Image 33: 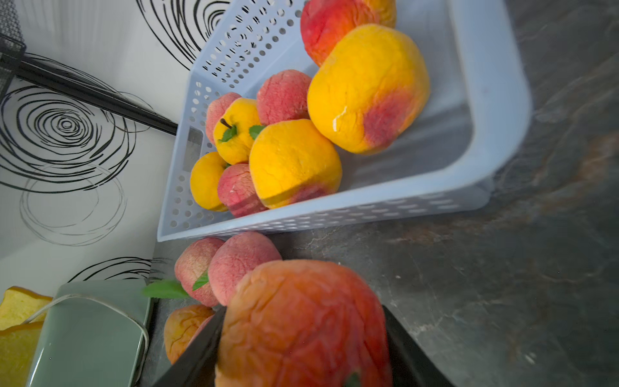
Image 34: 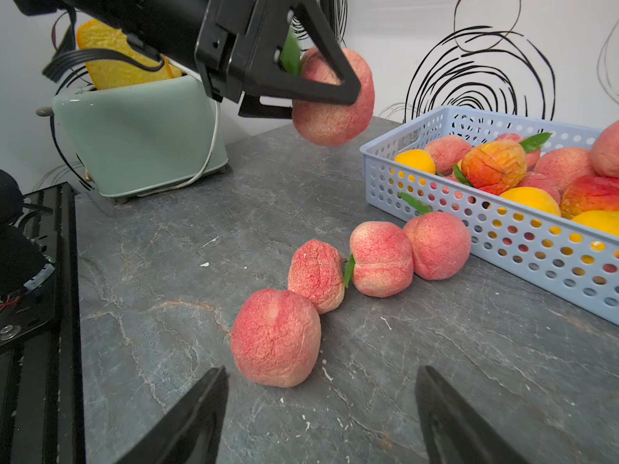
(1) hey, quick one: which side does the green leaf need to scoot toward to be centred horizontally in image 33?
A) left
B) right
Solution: B
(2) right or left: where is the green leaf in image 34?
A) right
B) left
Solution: A
